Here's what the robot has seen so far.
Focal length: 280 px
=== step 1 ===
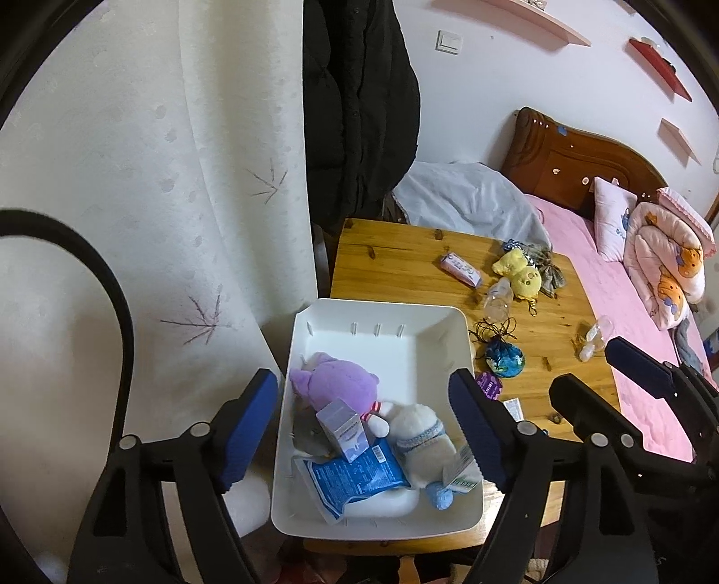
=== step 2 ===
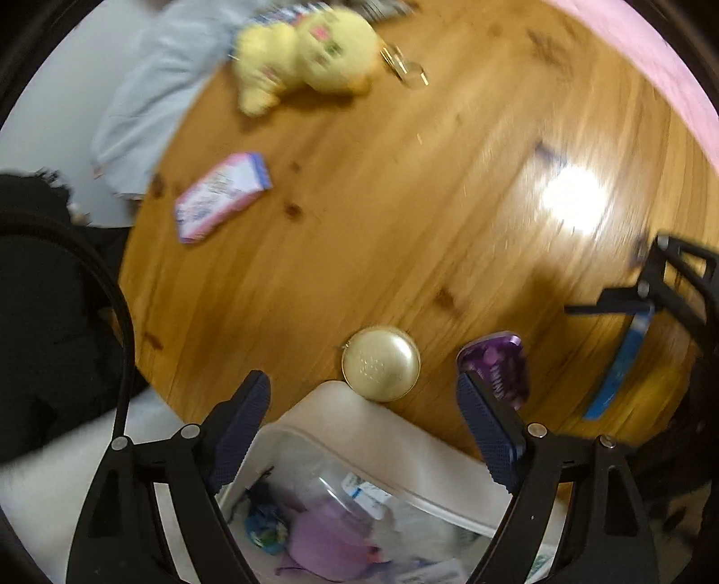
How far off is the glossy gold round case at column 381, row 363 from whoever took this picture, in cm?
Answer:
20.6 centimetres
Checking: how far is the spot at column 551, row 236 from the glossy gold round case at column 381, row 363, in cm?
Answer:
18.8 centimetres
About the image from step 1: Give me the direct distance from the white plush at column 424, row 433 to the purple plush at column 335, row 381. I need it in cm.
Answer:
12.2 centimetres
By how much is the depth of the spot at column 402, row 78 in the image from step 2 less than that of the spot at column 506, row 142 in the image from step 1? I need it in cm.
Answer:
63.3 centimetres
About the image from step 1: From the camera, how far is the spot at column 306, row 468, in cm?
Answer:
28.7 centimetres
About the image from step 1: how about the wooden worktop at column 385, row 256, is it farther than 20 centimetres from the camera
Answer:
yes
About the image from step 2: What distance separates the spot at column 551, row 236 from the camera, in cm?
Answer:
20.1 centimetres
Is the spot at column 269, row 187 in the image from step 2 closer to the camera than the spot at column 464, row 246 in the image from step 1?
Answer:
yes
